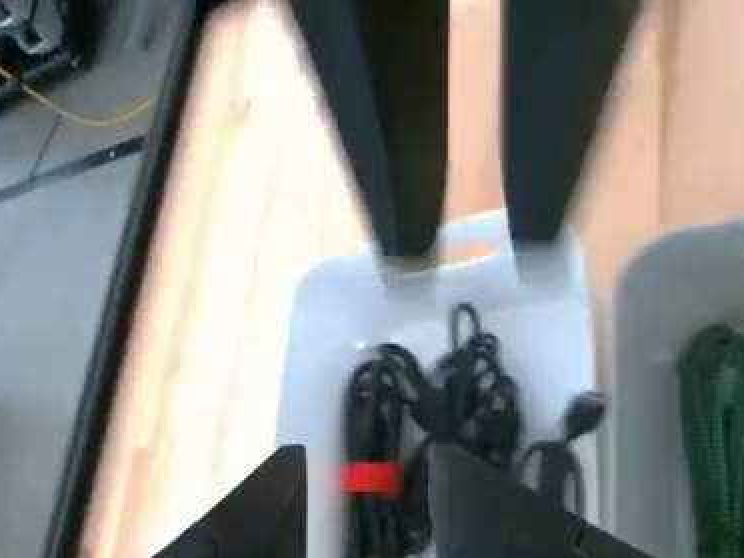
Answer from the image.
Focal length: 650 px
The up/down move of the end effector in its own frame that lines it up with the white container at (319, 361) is 52 millimeters down.
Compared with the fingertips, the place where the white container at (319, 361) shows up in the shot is higher.
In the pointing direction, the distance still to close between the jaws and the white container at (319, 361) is 205 millimeters.
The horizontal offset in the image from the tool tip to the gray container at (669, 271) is 110 millimeters right.
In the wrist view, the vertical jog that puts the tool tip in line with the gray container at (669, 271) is 11 millimeters up.
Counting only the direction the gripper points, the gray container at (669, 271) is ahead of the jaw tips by 119 millimeters.
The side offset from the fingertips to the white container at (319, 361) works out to 8 millimeters left.
